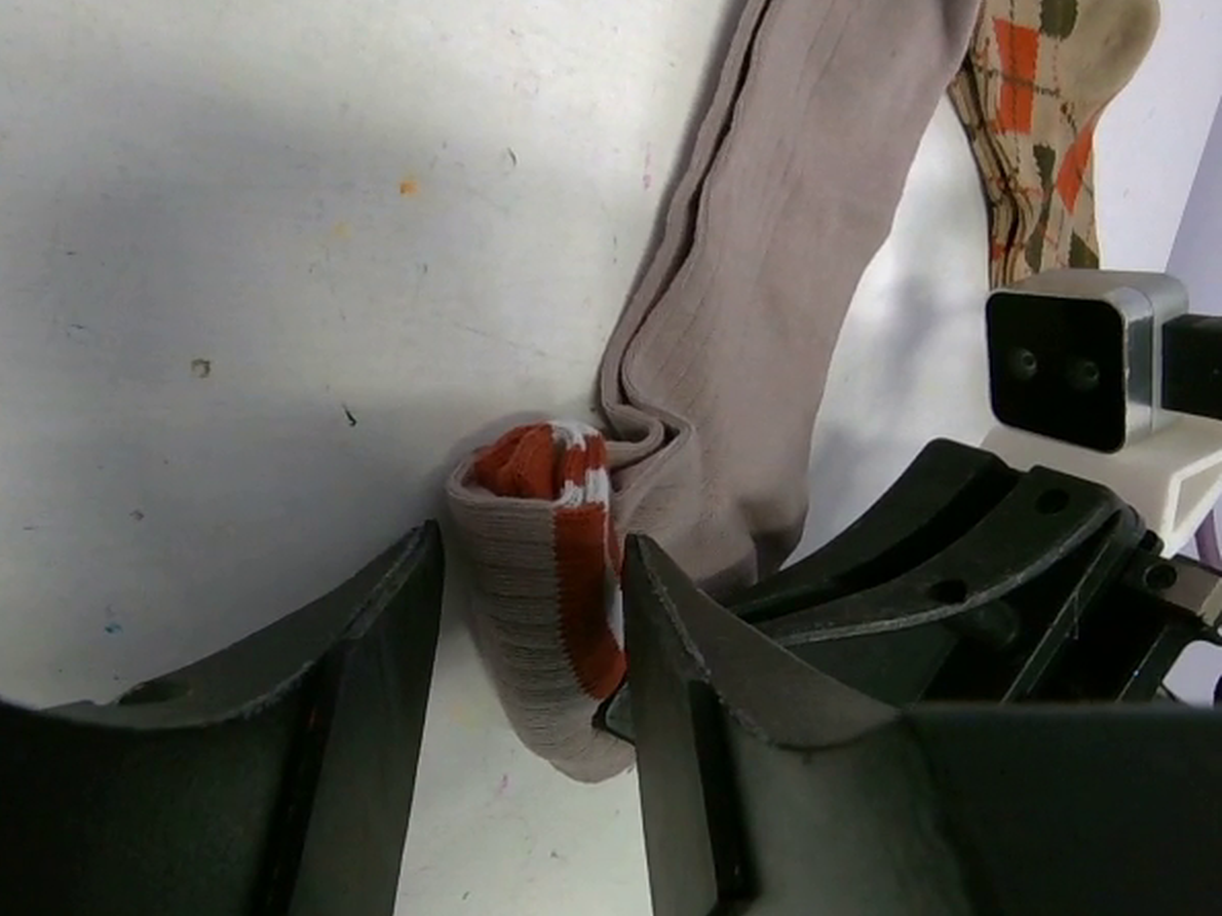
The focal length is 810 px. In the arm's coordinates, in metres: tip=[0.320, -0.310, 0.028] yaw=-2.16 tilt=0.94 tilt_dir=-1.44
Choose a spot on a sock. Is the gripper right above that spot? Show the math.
Sock: pixel (849, 42)
Spot straight below the gripper: (529, 548)
Offset right in the picture: about 0.116 m
Offset up in the picture: about 0.100 m
Picture right, in the arm's axes = (cos(yaw), sin(yaw)) = (cos(-2.16), sin(-2.16)) = (-0.556, -0.831)
Picture up, in the arm's axes = (-sin(yaw), cos(yaw)) = (0.831, -0.556)
Move = offset right * picture right + offset up * picture up = 0.116 * (-0.556, -0.831) + 0.100 * (0.831, -0.556) = (0.019, -0.152) m
Target = tip + move = (0.320, -0.310) + (0.019, -0.152) = (0.339, -0.462) m
Distance to move = sqrt(0.019^2 + (-0.152)^2) = 0.153 m
Lined up (within 0.02 m)? 0.153 >= 0.02, so no
